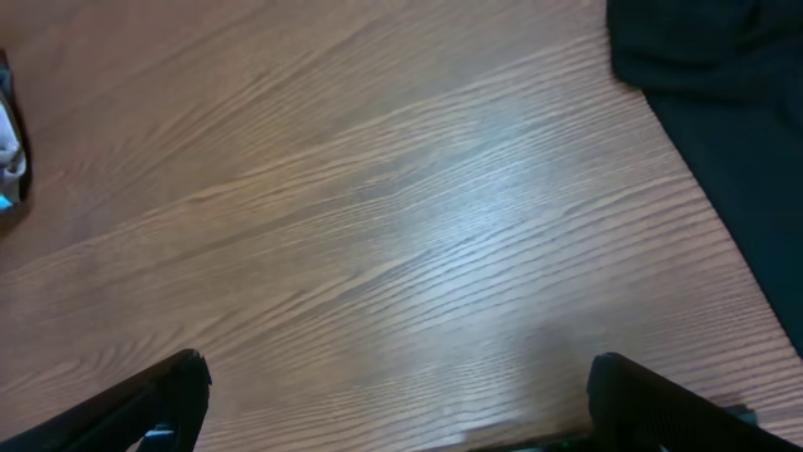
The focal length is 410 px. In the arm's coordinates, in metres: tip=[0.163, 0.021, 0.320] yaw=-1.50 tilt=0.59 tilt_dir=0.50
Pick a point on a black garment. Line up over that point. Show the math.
Black garment: at (709, 52)
Spot straight below the gripper: (488, 291)
Offset right in the image ≈ 0.192 m
Offset up in the image ≈ 0.208 m
Image right, in the arm's axes = (cos(yaw), sin(yaw)) = (cos(-1.50), sin(-1.50)) = (0.071, -0.997)
Image up, in the arm's axes = (-sin(yaw), cos(yaw)) = (0.997, 0.071)
Move = offset right · image right + offset up · image up = 0.192 · (0.071, -0.997) + 0.208 · (0.997, 0.071) = (0.221, -0.177) m
Target = tip + move = (0.163, 0.021) + (0.221, -0.177) = (0.384, -0.156) m
Length of the move = √(0.221² + (-0.177)²) = 0.283 m
Lined up before the move (within 0.02 m)? 0.283 ≥ 0.02, so no
